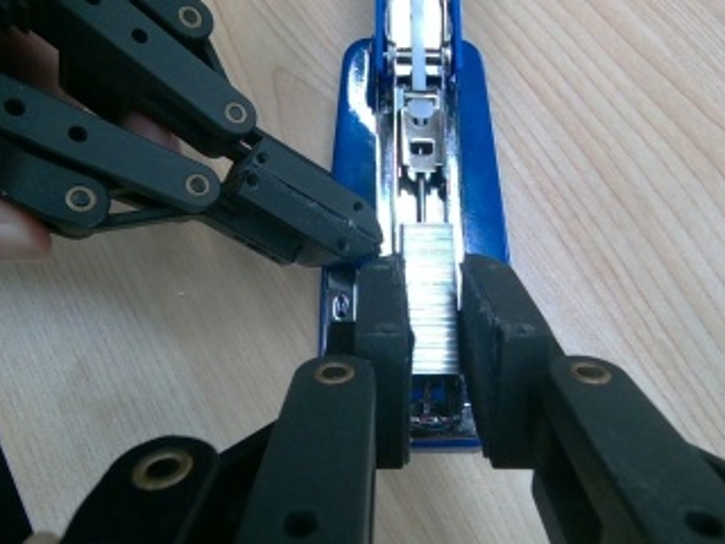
The 3D distance between the spot at (540, 250) and the spot at (84, 393) comes to 14.6 cm.
From the spot at (234, 298) to the spot at (619, 386) it is 11.9 cm.
From the spot at (449, 26) to the spot at (195, 316) it is 11.6 cm.
The image puts the spot at (540, 250) at a depth of 15.7 cm.
The estimated depth of the spot at (619, 386) from the camera is 6.4 cm.
The spot at (449, 26) sits 14.4 cm from the camera.
The camera sees the spot at (195, 316) at a depth of 15.6 cm.
